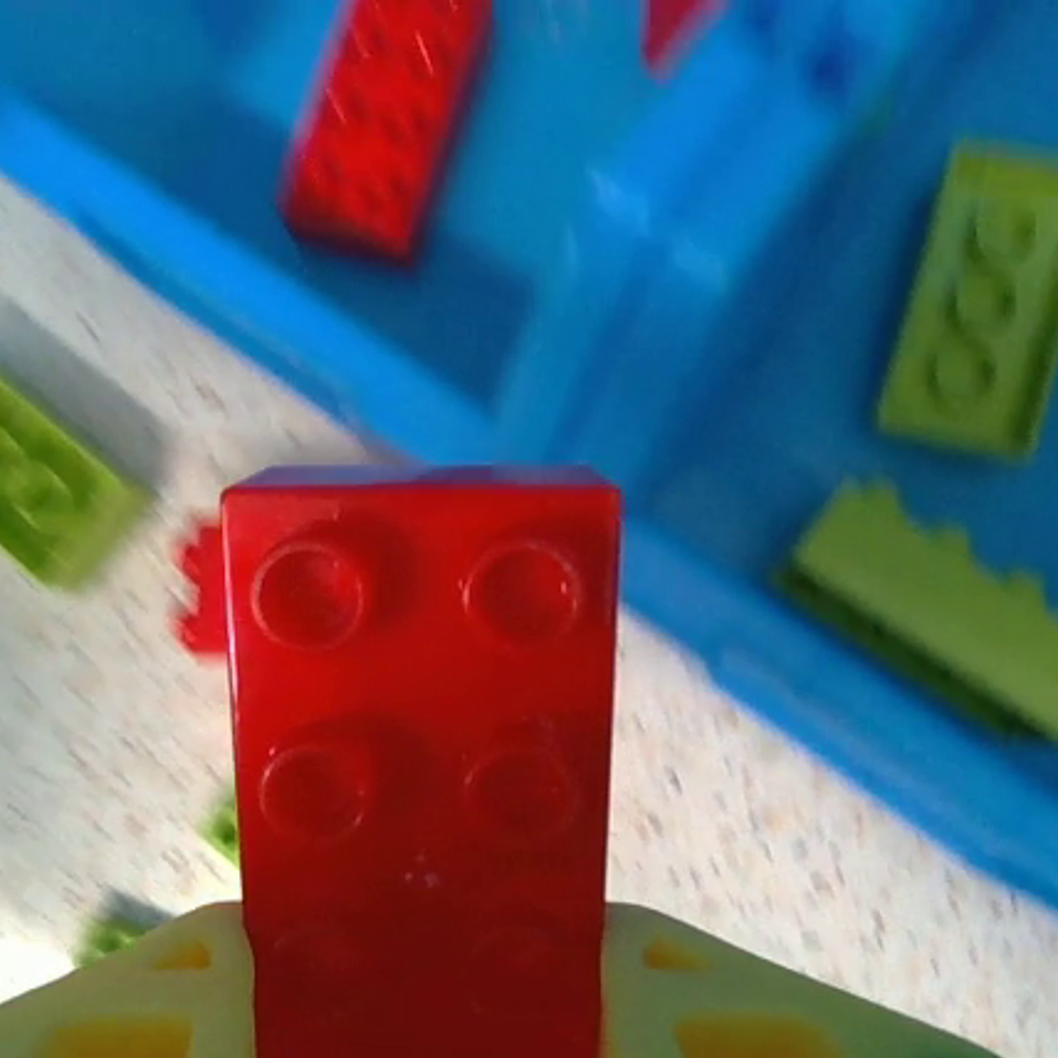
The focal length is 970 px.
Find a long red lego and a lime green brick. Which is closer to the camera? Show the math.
Long red lego: pixel (421, 619), depth ≈ 7.6 cm
Lime green brick: pixel (1014, 223), depth ≈ 20.8 cm
Depths: 7.6 < 20.8
Answer: long red lego
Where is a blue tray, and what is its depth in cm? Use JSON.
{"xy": [656, 285], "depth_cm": 12.7}
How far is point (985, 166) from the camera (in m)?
0.212
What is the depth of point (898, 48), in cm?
11.8
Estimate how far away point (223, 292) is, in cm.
18.9
